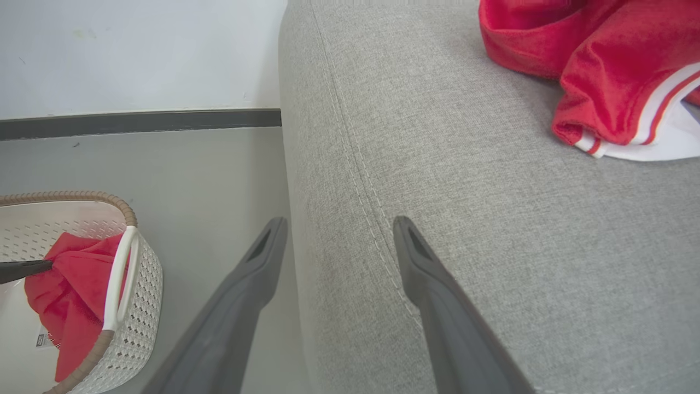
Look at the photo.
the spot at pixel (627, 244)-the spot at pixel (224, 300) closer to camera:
The spot at pixel (224, 300)
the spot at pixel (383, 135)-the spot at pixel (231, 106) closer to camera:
The spot at pixel (383, 135)
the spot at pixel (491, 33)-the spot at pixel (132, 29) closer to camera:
The spot at pixel (491, 33)
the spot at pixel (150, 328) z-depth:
13.4 inches
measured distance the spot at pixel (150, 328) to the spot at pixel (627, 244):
18.3 inches
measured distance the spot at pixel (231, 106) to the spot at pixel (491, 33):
21.5 inches
